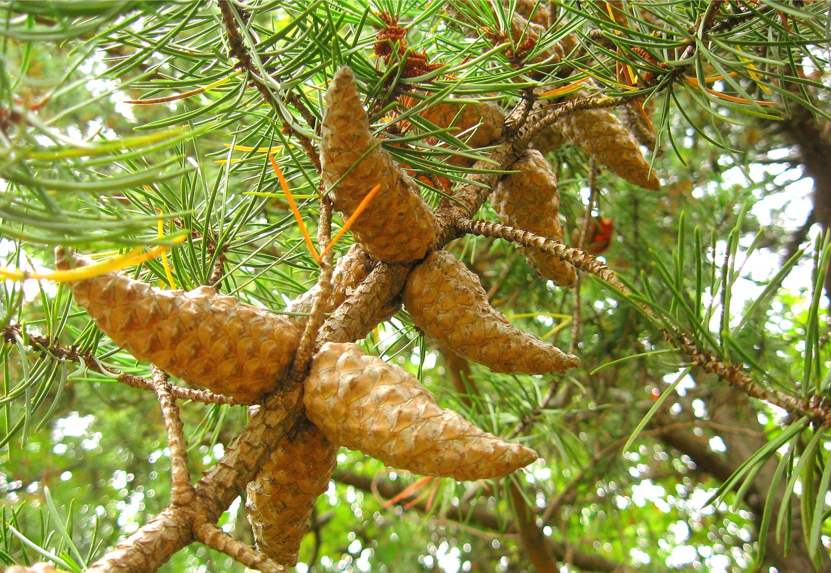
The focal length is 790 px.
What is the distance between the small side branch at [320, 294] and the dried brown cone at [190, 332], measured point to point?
~25 mm.
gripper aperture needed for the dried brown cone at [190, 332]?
~18 mm.
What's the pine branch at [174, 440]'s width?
~3 mm.
